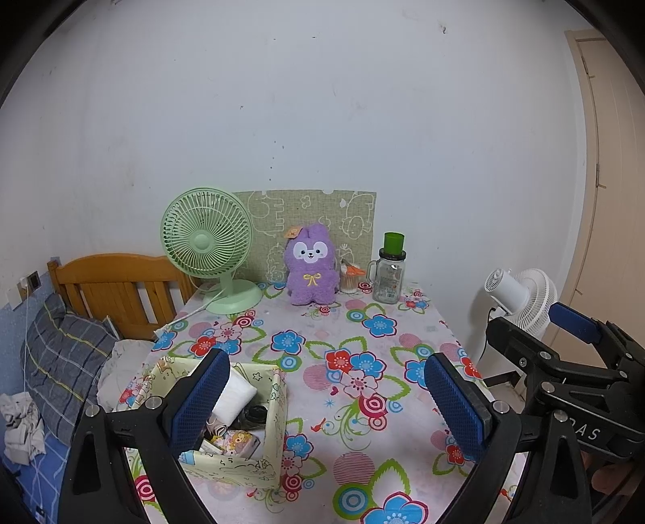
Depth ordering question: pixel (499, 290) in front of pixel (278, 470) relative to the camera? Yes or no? no
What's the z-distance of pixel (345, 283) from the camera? 71.2 cm
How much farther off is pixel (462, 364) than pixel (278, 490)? 21.0 cm
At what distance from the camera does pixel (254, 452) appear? 27.3 cm
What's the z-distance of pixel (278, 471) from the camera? 22.7 cm
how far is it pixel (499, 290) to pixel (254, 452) 78.4 cm
